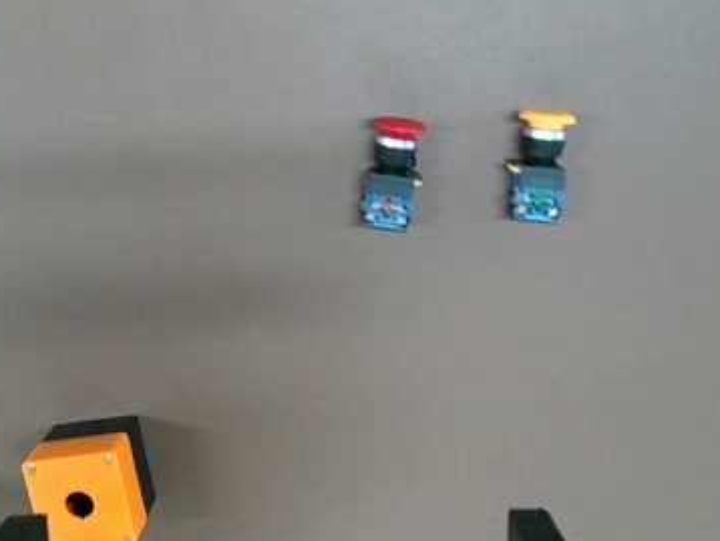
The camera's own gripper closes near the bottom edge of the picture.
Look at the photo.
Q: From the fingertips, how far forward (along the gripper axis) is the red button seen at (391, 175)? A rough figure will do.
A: 39 cm.
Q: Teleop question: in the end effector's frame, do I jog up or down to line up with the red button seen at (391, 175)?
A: Up.
